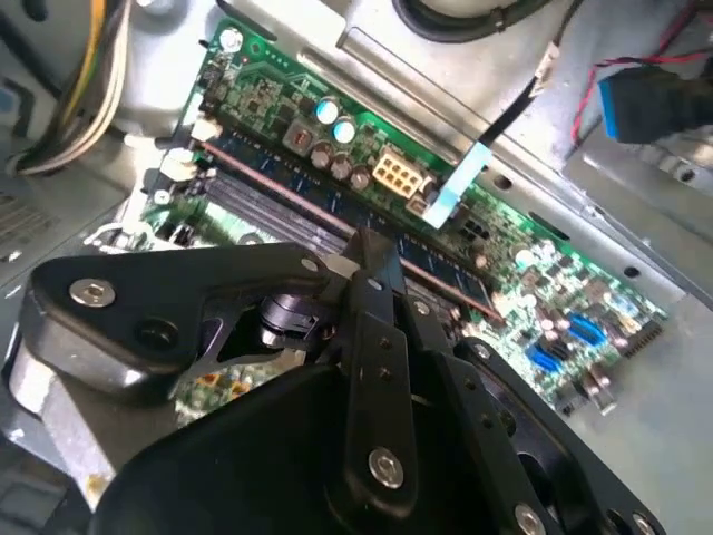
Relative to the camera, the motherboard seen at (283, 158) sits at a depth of 7.4 inches.
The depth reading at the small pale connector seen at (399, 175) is 6.9 inches.
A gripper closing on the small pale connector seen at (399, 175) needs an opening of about 0.5 inches.
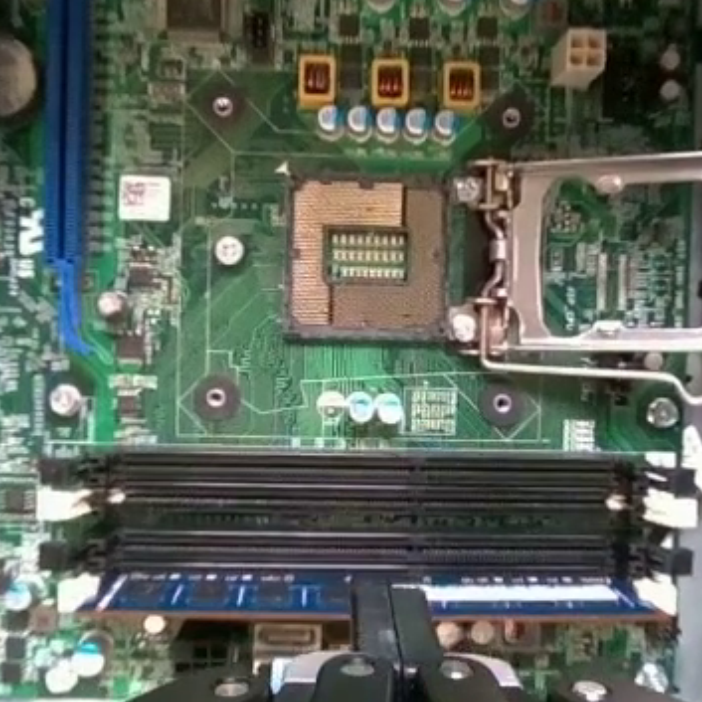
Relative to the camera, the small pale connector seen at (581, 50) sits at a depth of 7.6 inches.
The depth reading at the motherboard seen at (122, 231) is 8.0 inches.
